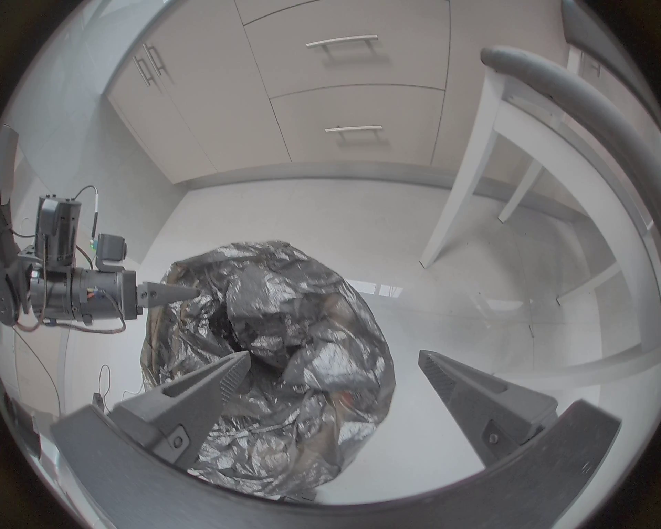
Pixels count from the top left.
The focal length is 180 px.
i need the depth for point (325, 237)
~52.2 cm.

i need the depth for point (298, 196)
~63.2 cm.

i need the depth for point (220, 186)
~79.3 cm.

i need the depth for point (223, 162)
~59.9 cm.

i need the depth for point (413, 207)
~52.6 cm.

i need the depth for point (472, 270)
~40.2 cm.

